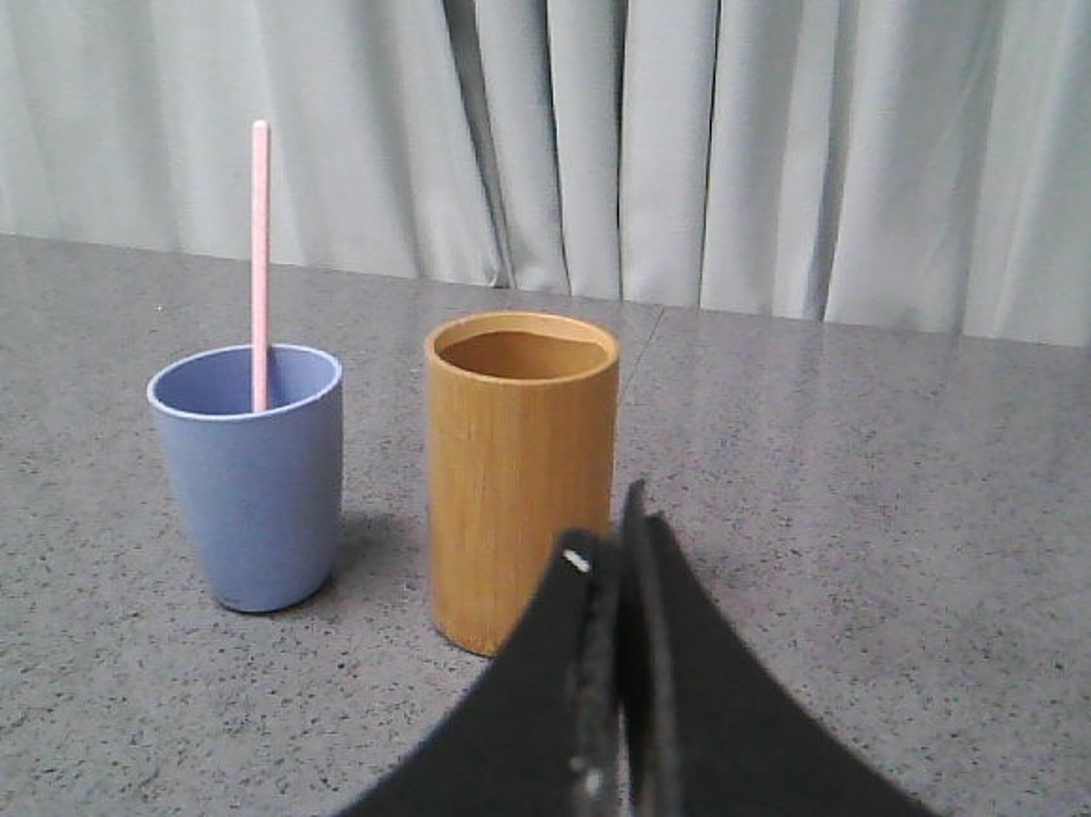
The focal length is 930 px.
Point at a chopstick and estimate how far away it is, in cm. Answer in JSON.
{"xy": [261, 259], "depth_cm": 43.7}
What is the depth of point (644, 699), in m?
0.09
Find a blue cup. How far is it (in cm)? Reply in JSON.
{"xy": [248, 476], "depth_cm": 38.2}
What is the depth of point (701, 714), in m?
0.07
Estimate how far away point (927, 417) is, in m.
0.63
